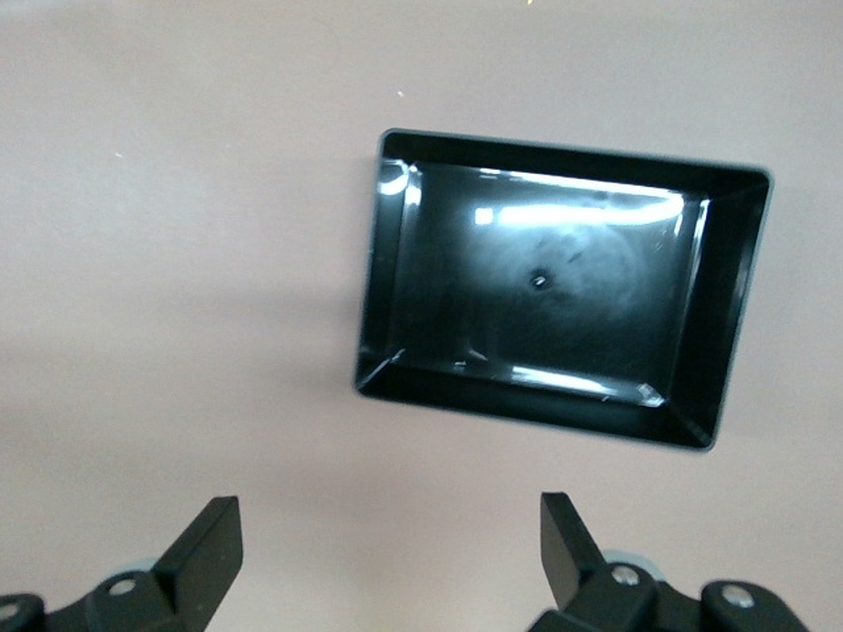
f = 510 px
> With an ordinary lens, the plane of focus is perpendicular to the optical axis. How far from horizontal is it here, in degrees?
12
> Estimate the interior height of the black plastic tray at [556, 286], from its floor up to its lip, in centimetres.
7.4
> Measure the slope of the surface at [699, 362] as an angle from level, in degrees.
82
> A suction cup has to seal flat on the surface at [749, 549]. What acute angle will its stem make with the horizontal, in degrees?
90
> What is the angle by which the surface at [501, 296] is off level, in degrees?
0
